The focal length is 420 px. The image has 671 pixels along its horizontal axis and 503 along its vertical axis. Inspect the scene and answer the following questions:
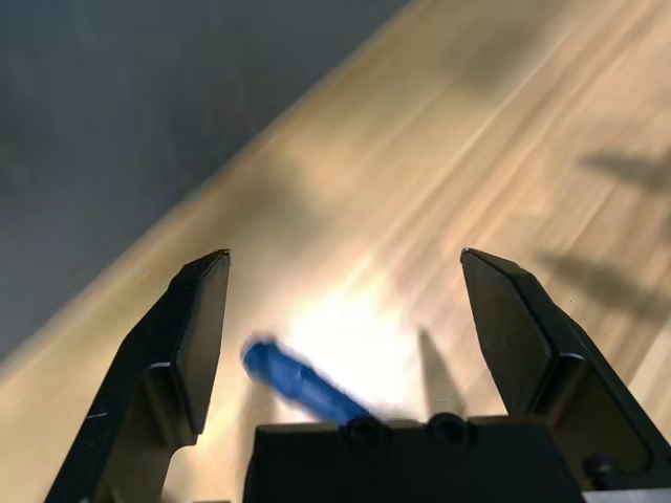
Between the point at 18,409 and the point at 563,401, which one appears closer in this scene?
the point at 563,401

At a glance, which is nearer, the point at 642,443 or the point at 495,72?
the point at 642,443

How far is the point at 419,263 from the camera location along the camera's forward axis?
0.233 metres

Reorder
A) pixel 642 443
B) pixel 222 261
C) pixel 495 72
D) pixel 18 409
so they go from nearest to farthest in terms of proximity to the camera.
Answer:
pixel 642 443, pixel 222 261, pixel 18 409, pixel 495 72

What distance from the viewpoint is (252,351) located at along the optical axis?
215 mm

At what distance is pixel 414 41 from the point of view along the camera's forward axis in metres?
0.280

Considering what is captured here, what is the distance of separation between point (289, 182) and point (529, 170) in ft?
0.479

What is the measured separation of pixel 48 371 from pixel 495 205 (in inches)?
10.29

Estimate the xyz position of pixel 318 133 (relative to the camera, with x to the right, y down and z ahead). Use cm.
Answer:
(-1.1, -7.5, 25.9)

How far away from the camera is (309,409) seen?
0.652ft

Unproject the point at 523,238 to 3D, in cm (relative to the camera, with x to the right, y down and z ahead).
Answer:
(10.7, -0.9, 23.5)

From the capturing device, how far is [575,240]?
232 millimetres

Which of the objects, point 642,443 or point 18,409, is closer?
point 642,443

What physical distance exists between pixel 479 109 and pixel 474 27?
0.217ft

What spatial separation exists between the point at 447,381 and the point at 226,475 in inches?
4.69

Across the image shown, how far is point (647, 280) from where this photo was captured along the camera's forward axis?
0.221 meters

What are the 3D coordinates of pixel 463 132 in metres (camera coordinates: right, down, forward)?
(0.081, -0.077, 0.261)

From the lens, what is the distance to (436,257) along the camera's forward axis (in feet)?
0.768

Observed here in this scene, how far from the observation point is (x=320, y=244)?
0.238 m

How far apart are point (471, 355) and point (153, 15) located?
0.676 feet

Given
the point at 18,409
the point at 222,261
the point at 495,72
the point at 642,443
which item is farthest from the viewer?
the point at 495,72

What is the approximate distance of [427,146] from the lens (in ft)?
0.845

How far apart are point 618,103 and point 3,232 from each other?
33.7 cm
